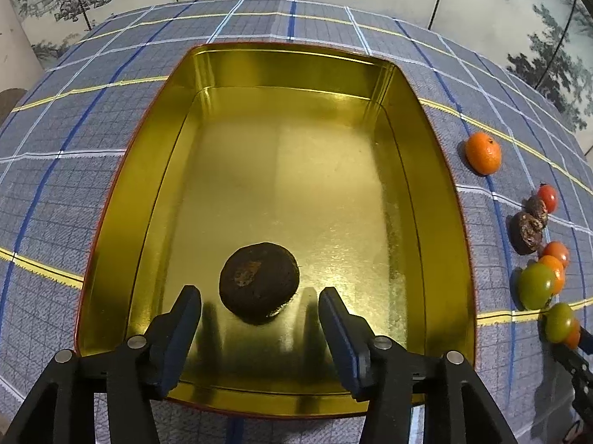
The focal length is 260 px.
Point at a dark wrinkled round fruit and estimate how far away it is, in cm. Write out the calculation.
Location: (258, 282)
Endpoints: (231, 312), (285, 248)
Size in the image = √((285 − 231)² + (312 − 248)²) = 84 px
True size ≈ 4.0 cm
Depth = focal length × true size ÷ size in the image = 260 × 4.0 ÷ 84 = 12.4 cm
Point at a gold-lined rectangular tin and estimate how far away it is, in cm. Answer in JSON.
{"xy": [121, 207], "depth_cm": 12.2}
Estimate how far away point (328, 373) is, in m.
0.120
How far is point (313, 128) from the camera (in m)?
0.195
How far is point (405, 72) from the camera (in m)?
0.248
